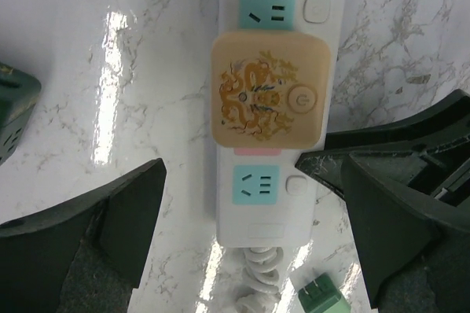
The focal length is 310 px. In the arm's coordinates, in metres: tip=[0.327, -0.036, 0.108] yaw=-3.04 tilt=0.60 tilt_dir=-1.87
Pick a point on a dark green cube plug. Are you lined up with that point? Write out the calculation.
Dark green cube plug: pixel (19, 88)
Spot straight below the gripper: (220, 109)
Gap right in the picture ≈ -0.119 m
Gap up in the picture ≈ 0.030 m
Picture right, in the arm's axes = (cos(yaw), sin(yaw)) = (cos(-3.04), sin(-3.04)) = (-0.995, -0.101)
Picture up, in the arm's axes = (-sin(yaw), cos(yaw)) = (0.101, -0.995)
Move = gap right × picture right + gap up × picture up = -0.119 × (-0.995, -0.101) + 0.030 × (0.101, -0.995) = (0.121, -0.018) m
New position = tip + move = (0.327, -0.036) + (0.121, -0.018) = (0.448, -0.054) m
Distance to move = √(0.121² + (-0.018)²) = 0.122 m
Lined up (within 0.02 m)? 0.122 ≥ 0.02, so no
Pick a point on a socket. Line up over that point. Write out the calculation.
Socket: pixel (255, 181)
Spot straight below the gripper: (220, 109)
Gap right in the picture ≈ 0.020 m
Gap up in the picture ≈ -0.049 m
Picture right, in the arm's axes = (cos(yaw), sin(yaw)) = (cos(-3.04), sin(-3.04)) = (-0.995, -0.101)
Picture up, in the arm's axes = (-sin(yaw), cos(yaw)) = (0.101, -0.995)
Move = gap right × picture right + gap up × picture up = 0.020 × (-0.995, -0.101) + (-0.049) × (0.101, -0.995) = (-0.025, 0.047) m
New position = tip + move = (0.327, -0.036) + (-0.025, 0.047) = (0.302, 0.011) m
Distance to move = √((-0.025)² + 0.047²) = 0.053 m
Lined up already (within 0.02 m)? 0.053 ≥ 0.02, so no
